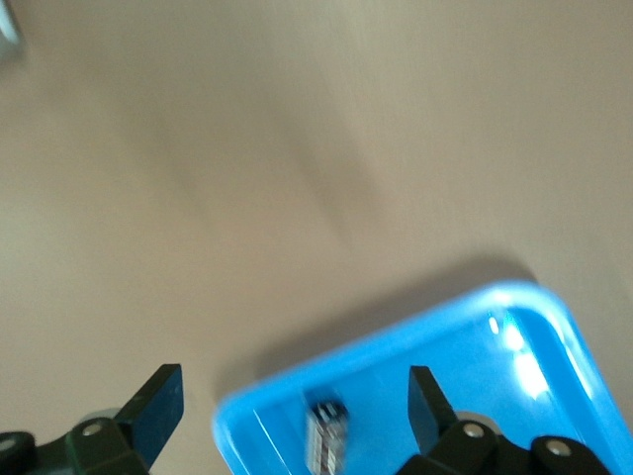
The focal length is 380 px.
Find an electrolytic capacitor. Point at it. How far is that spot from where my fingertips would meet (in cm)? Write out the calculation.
Where the fingertips would meet: at (295, 386), depth ≈ 16.4 cm
Electrolytic capacitor: at (326, 416), depth ≈ 27.9 cm
Forward = object depth - fingertip depth = 27.9 - 16.4 = 11.5 cm
Right of the fingertips ≈ 1.6 cm
Down from the fingertips ≈ 6.5 cm
Straight-line distance = √(forward² + right² + down²) = √(11.5² + 1.6² + 6.5²) = 13.3 cm
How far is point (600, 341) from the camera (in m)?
0.254
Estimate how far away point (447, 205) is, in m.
0.257
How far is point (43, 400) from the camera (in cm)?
35.3
